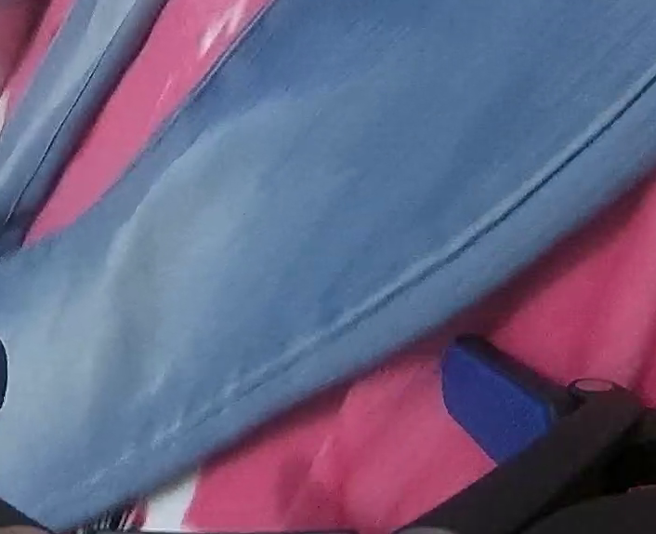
distance from camera to the spot at (419, 476) ... 0.150 m
the spot at (397, 137) depth from viewpoint ... 0.177 m
camera range to the spot at (647, 300) ... 0.120 m
depth of the spot at (508, 239) ... 0.141 m
the spot at (276, 182) depth ... 0.213 m
camera depth of the spot at (167, 134) ... 0.287 m
camera-to-spot at (481, 26) distance ... 0.160 m
